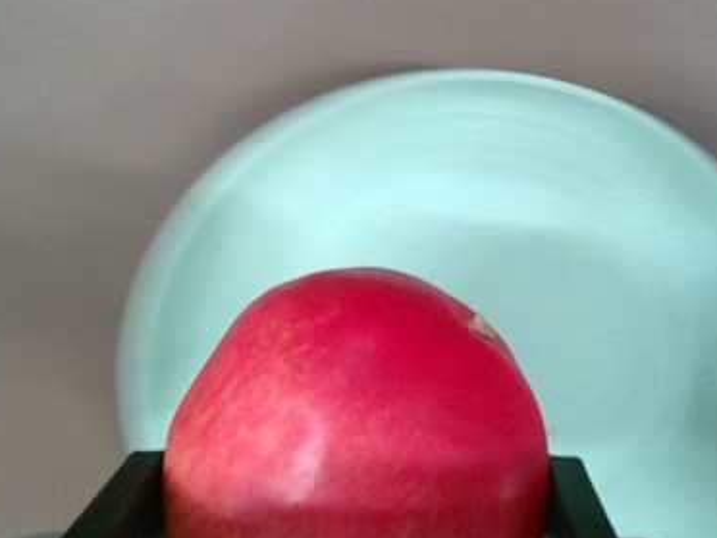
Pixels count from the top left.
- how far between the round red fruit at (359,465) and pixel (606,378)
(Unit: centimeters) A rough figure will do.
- Roughly 18 cm
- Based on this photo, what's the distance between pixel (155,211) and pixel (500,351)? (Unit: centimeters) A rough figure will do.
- Roughly 17 cm
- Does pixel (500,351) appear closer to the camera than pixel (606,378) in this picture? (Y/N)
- Y
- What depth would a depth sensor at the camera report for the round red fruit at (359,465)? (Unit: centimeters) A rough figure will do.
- Roughly 12 cm
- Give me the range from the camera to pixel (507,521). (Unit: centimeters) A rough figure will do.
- Roughly 13 cm
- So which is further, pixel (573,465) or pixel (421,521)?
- Pixel (573,465)
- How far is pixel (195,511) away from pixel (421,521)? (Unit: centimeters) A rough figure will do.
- Roughly 4 cm
